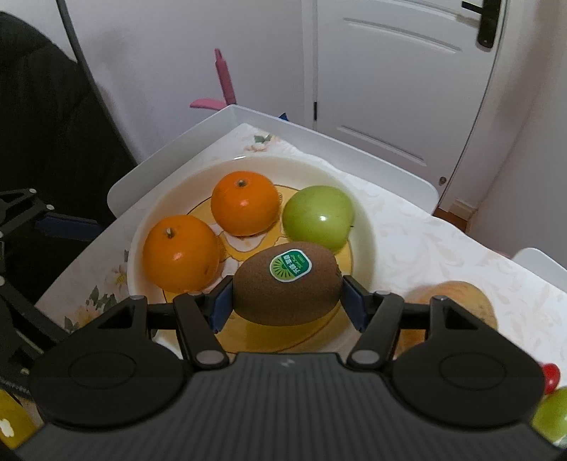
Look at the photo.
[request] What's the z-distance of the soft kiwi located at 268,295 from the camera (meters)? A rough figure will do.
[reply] Approx. 0.12 meters.
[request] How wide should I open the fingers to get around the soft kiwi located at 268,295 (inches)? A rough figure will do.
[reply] Approx. 2 inches.
